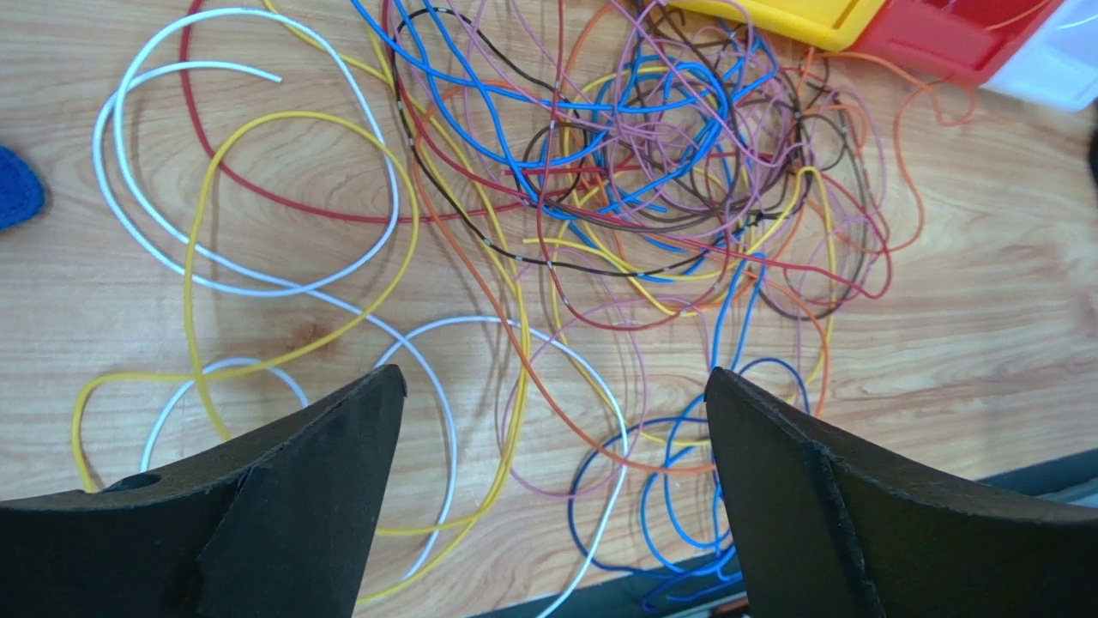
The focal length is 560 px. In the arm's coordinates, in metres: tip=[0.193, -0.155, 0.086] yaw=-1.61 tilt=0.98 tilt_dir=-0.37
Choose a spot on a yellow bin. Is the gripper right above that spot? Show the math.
Yellow bin: pixel (817, 28)
Spot straight below the gripper: (465, 366)
Gap right in the picture ≈ 0.154 m
Gap up in the picture ≈ 0.156 m
Picture right, in the arm's axes = (cos(yaw), sin(yaw)) = (cos(-1.61), sin(-1.61)) = (-0.039, -0.999)
Picture up, in the arm's axes = (-sin(yaw), cos(yaw)) = (0.999, -0.039)
Move = gap right × picture right + gap up × picture up = 0.154 × (-0.039, -0.999) + 0.156 × (0.999, -0.039) = (0.150, -0.160) m
Goal = tip + move = (0.193, -0.155) + (0.150, -0.160) = (0.343, -0.315) m
Distance to move = √(0.150² + (-0.160)²) = 0.219 m
Lined up (within 0.02 m)? 0.219 ≥ 0.02, so no
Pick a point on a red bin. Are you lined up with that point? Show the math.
Red bin: pixel (955, 39)
Spot straight below the gripper: (465, 366)
Gap right in the picture ≈ 0.253 m
Gap up in the picture ≈ 0.172 m
Picture right, in the arm's axes = (cos(yaw), sin(yaw)) = (cos(-1.61), sin(-1.61)) = (-0.039, -0.999)
Picture up, in the arm's axes = (-sin(yaw), cos(yaw)) = (0.999, -0.039)
Move = gap right × picture right + gap up × picture up = 0.253 × (-0.039, -0.999) + 0.172 × (0.999, -0.039) = (0.162, -0.259) m
Goal = tip + move = (0.193, -0.155) + (0.162, -0.259) = (0.355, -0.414) m
Distance to move = √(0.162² + (-0.259)²) = 0.305 m
Lined up (within 0.02 m)? 0.305 ≥ 0.02, so no
